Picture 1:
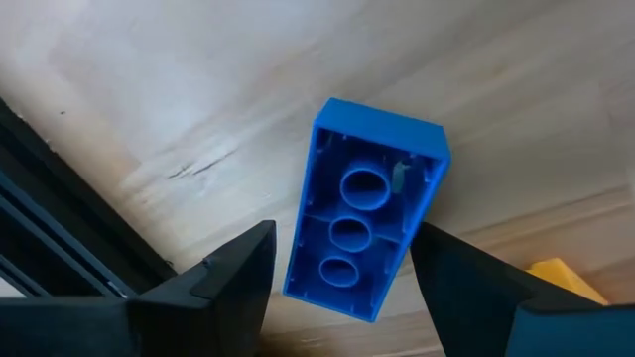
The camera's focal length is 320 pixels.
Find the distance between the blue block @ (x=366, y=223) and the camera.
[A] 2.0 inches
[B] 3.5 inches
[B]
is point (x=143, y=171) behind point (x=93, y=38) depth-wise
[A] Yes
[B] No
[A]
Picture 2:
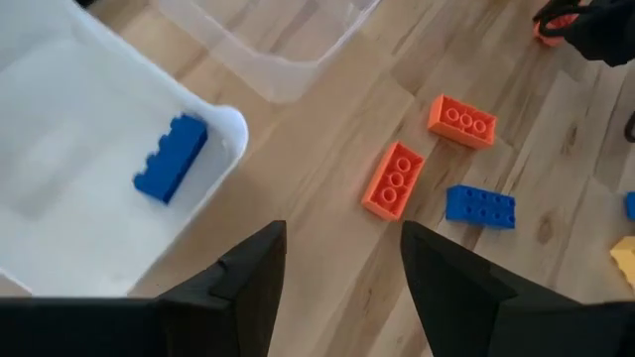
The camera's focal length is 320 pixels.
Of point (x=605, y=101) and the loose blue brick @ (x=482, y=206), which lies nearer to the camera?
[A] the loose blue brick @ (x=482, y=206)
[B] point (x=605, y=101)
[A]
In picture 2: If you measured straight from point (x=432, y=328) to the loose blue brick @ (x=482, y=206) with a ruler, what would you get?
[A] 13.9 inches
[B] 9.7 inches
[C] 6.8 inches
[B]
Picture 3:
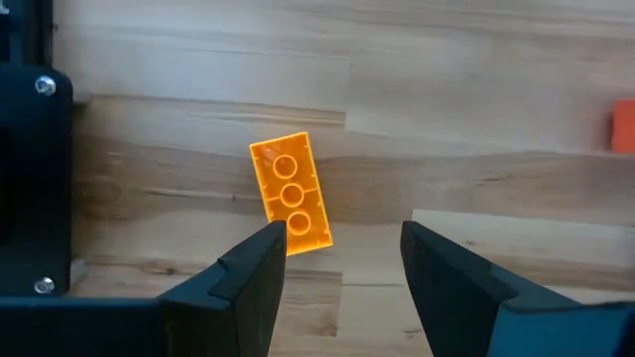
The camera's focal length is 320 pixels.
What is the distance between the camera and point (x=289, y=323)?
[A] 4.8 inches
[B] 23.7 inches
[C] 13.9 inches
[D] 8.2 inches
[D]
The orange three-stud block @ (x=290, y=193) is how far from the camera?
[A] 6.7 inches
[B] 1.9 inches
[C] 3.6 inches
[A]
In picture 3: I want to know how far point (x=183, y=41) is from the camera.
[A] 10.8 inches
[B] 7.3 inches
[B]
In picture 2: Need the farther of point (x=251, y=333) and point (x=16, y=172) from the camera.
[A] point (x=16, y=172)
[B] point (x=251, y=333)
[A]
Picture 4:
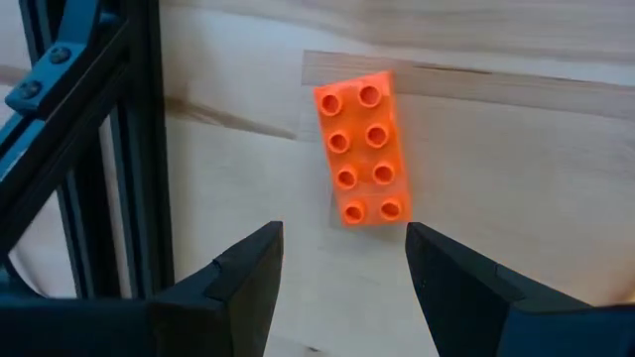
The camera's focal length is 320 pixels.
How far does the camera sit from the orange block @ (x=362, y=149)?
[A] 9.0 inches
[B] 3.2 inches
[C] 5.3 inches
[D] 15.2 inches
[C]
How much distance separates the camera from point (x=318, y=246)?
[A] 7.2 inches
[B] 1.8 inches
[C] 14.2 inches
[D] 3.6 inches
[A]
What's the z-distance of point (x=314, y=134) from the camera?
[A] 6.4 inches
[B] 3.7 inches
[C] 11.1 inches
[A]
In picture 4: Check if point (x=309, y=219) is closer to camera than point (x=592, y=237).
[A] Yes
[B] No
[B]
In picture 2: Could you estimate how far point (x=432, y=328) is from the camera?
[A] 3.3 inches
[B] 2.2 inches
[A]
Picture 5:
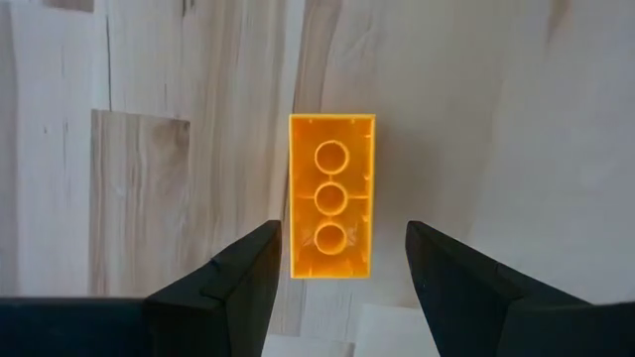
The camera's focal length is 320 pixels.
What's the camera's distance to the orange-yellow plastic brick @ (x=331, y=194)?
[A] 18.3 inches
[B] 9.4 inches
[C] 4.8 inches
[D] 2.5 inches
[C]
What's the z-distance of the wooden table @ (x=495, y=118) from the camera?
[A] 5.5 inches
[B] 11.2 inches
[A]
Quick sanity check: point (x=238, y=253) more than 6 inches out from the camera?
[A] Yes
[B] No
[B]
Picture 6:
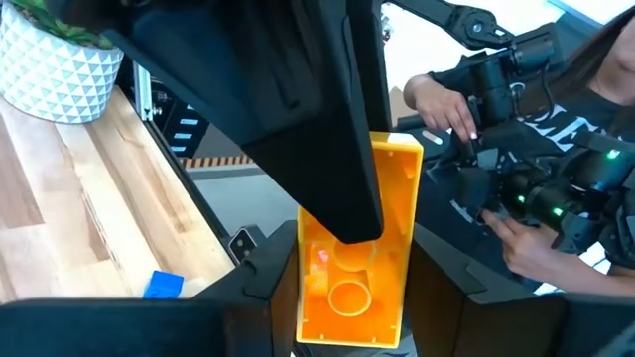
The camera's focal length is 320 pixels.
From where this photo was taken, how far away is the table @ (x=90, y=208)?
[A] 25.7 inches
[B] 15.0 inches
[B]
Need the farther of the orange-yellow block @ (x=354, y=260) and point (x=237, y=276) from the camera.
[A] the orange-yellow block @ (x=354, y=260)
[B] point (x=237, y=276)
[A]
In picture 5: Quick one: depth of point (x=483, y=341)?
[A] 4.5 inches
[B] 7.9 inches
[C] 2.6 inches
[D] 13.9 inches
[C]
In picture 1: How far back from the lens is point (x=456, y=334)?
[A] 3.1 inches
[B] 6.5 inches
[A]
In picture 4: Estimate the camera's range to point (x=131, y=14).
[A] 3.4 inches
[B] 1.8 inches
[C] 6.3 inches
[C]
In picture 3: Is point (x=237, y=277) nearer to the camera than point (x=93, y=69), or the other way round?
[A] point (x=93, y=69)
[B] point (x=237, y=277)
[B]
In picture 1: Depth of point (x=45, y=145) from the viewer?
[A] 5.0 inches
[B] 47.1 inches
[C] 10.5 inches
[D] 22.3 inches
[A]
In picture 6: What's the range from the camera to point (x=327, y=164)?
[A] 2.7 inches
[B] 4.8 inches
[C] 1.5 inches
[A]
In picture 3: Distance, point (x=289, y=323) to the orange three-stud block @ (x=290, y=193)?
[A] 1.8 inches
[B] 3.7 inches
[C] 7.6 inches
[B]
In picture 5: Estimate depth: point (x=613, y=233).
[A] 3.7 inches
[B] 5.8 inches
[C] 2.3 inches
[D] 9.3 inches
[B]
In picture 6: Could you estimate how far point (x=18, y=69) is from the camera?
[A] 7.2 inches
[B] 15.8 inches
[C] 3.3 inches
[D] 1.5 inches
[B]
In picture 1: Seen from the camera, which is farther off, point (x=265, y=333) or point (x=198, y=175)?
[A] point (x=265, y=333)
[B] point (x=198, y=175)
[A]
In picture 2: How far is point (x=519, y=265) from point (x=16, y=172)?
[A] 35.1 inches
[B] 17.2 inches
[B]
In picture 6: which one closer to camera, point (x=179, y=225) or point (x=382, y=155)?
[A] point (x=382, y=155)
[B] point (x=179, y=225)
[A]
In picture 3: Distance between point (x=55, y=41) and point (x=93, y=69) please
1.0 inches
